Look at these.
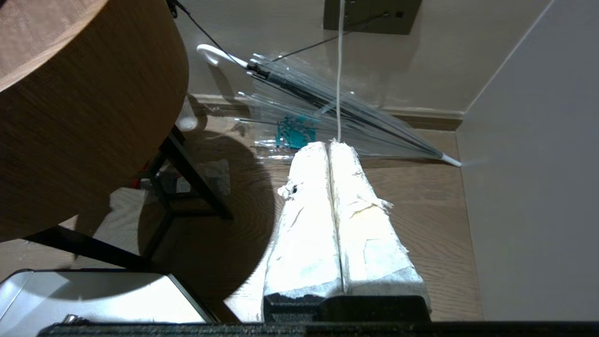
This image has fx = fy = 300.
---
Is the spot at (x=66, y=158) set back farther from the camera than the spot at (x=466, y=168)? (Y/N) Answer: N
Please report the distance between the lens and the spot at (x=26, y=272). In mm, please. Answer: 465 mm
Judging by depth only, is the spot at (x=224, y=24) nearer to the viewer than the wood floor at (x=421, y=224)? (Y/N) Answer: Y
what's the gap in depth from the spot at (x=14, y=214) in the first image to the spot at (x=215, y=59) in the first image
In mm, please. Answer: 416 mm
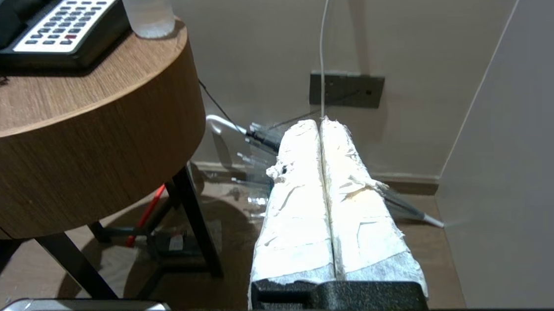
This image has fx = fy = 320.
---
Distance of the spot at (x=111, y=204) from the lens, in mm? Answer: 418 mm
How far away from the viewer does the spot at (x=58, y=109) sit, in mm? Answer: 348 mm
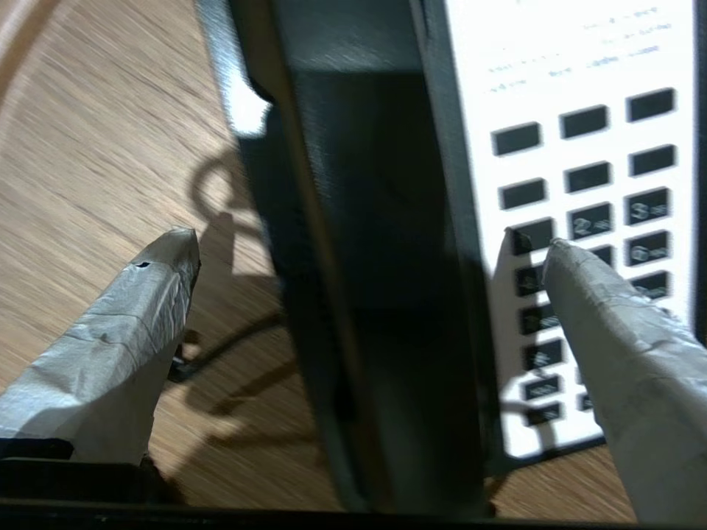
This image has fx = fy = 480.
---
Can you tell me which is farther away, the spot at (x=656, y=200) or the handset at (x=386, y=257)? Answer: the spot at (x=656, y=200)
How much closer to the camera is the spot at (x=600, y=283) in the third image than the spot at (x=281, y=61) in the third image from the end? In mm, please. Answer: 547 mm
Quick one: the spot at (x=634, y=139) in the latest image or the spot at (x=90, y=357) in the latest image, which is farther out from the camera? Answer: the spot at (x=634, y=139) in the latest image
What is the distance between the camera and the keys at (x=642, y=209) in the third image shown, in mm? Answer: 164 mm
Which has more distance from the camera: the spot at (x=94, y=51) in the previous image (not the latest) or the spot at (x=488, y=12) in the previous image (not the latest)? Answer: the spot at (x=488, y=12) in the previous image (not the latest)
